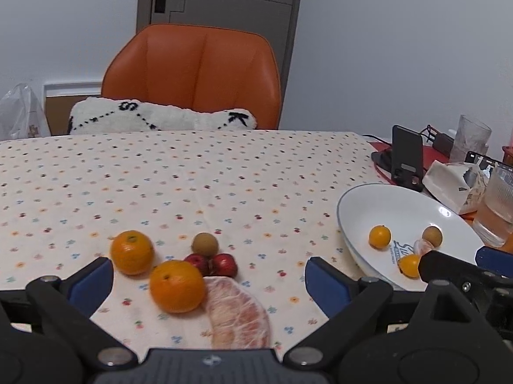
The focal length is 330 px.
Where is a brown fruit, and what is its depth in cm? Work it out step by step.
Pixel: (205, 243)
Opposite edges: (193, 240), (218, 248)
Size in the image = sqrt((218 - 193)^2 + (248 - 240)^2) = 26 px
Real size ≈ 2.4 cm
Distance from the camera = focal length * real size / size in the image = 330 * 2.4 / 26 = 30.5 cm
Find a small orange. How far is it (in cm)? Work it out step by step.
Pixel: (176, 285)
Opposite edges: (149, 286), (205, 286)
Size in the image = 205 - 149 = 56 px
Real size ≈ 4.1 cm
Distance from the camera = focal length * real size / size in the image = 330 * 4.1 / 56 = 24.2 cm
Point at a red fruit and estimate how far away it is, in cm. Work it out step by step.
Pixel: (225, 265)
Opposite edges: (211, 263), (237, 266)
Size in the image = sqrt((237 - 211)^2 + (266 - 263)^2) = 26 px
Real size ≈ 2.2 cm
Distance from the camera = focal length * real size / size in the image = 330 * 2.2 / 26 = 27.9 cm
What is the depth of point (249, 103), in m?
0.78
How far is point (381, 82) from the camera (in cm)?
111.9
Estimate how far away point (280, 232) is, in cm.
34.3
